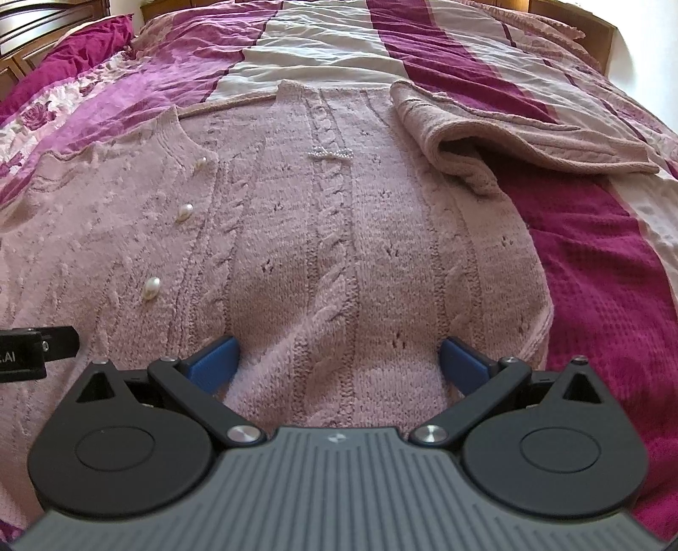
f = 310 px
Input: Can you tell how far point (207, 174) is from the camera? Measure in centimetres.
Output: 24.0 centimetres
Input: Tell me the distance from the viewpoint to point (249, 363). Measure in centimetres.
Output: 13.9 centimetres
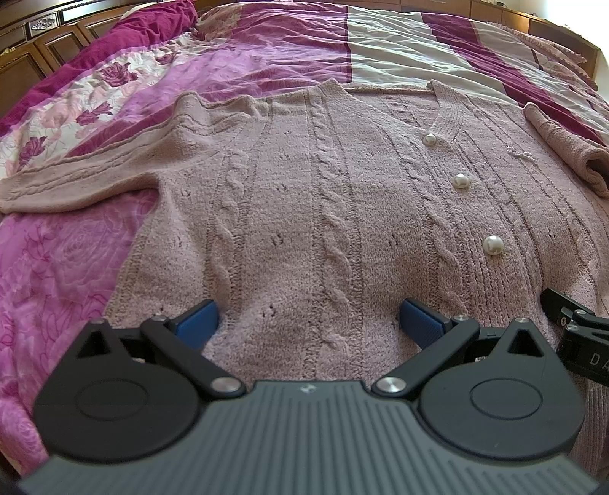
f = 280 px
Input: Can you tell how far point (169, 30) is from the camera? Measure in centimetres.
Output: 81.2 centimetres
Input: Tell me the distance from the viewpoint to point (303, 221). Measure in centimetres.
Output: 18.2 centimetres
